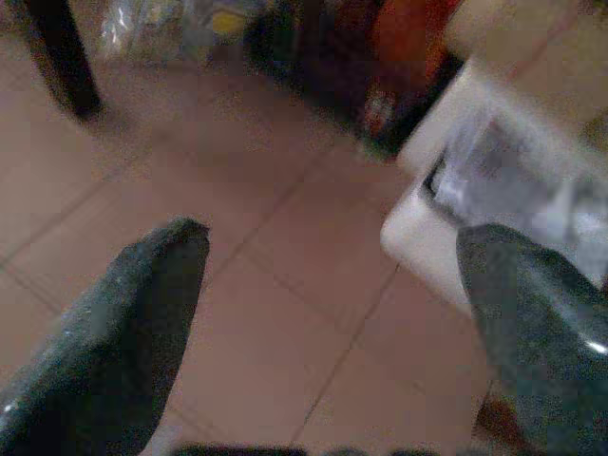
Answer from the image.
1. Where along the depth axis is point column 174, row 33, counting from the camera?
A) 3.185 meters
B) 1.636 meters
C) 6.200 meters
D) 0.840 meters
D)
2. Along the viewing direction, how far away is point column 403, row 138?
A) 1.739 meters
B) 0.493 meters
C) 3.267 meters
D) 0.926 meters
D)
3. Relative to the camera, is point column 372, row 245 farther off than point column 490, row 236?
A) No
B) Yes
B)
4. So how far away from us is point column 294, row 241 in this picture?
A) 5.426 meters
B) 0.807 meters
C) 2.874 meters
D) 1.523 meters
B)
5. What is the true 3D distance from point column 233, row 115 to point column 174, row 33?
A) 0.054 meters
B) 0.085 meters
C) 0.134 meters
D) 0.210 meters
D)
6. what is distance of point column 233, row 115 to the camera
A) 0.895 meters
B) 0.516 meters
A)
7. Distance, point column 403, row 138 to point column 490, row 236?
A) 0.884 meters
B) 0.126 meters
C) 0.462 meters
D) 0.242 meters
A)
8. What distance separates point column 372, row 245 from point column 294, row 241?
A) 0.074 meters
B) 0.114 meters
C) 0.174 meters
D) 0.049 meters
C)
